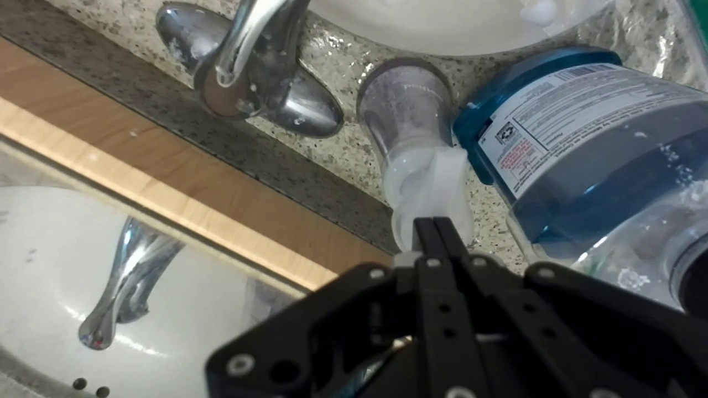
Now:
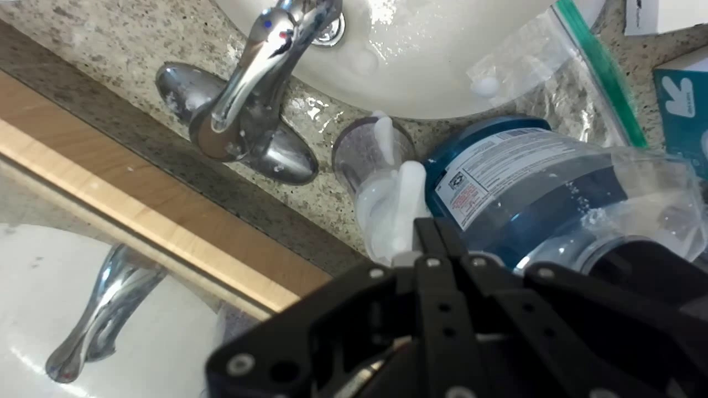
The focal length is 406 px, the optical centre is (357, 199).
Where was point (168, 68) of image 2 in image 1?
[168, 10]
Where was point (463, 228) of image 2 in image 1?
[516, 194]
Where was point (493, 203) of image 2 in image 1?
[555, 167]
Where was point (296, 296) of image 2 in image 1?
[324, 269]
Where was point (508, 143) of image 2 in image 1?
[570, 86]
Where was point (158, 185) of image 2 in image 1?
[166, 151]
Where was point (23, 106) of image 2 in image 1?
[5, 67]
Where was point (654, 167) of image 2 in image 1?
out of view
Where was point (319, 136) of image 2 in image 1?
[343, 82]
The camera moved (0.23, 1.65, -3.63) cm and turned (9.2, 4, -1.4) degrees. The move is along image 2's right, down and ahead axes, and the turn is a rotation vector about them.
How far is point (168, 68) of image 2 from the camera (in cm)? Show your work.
Same point in image 1: (168, 10)
Lens distortion: small
Corrected for the turn = (168, 10) rotated by (-9.2, -4, 1.4) degrees = (149, 75)
Shift in x = 149 − 168 = -19 px
Pixels from centre = 149 − 357 = -208 px
Depth = (focal length × move right − pixels from centre × move ahead) ÷ shift = (406 × 0.23 − (-208) × (-3.63)) ÷ (-19) = (93.38 − 755.04) ÷ (-19) = -661.66 ÷ (-19) = 34.8 cm
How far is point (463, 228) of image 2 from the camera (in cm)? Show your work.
Same point in image 1: (516, 194)
Lens distortion: small
Corrected for the turn = (516, 194) rotated by (-9.2, -4, 1.4) degrees = (485, 262)
Shift in y = 262 − 228 = 34 px
Pixels from centre = 262 − 199 = 63 px
Depth = (focal length × move down − pixels from centre × move ahead) ÷ shift = (406 × 1.65 − 63 × (-3.63)) ÷ 34 = (669.9 − (-228.69)) ÷ 34 = 898.59 ÷ 34 = 26.4 cm
